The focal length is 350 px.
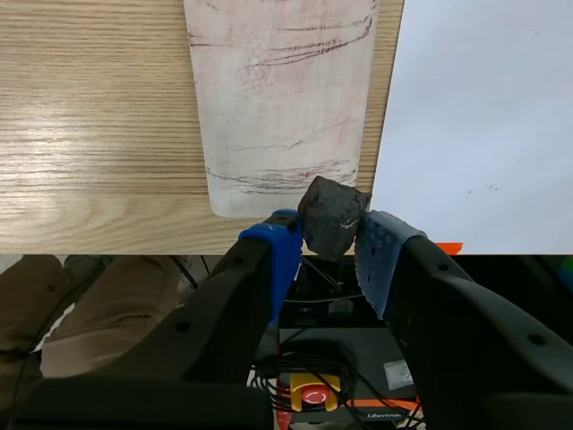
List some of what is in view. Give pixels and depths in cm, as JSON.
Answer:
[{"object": "dark angular mineral", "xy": [333, 216], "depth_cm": 12.4}, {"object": "white streak plate", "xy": [282, 98], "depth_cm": 12.5}]

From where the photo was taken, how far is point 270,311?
0.12 m

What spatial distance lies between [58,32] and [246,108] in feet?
0.23

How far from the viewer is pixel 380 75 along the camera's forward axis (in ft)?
0.44

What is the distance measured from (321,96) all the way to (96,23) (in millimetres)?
82

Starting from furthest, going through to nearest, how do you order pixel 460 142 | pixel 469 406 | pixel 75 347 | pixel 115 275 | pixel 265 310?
pixel 115 275
pixel 75 347
pixel 460 142
pixel 265 310
pixel 469 406

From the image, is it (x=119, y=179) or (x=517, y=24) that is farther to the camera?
(x=119, y=179)

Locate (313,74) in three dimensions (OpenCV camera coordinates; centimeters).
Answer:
(0.8, -5.0, 12.0)

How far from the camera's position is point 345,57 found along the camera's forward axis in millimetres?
118

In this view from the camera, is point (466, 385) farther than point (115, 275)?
No

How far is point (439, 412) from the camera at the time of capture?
90 mm

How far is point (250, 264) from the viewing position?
3.84 inches

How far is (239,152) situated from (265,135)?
0.040 feet

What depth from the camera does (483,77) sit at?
0.443 ft

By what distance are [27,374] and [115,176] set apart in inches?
23.68

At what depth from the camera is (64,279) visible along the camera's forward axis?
716 mm

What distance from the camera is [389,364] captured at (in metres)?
0.49

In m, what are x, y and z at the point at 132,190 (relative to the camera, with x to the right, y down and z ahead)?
(-0.070, -0.014, 0.158)
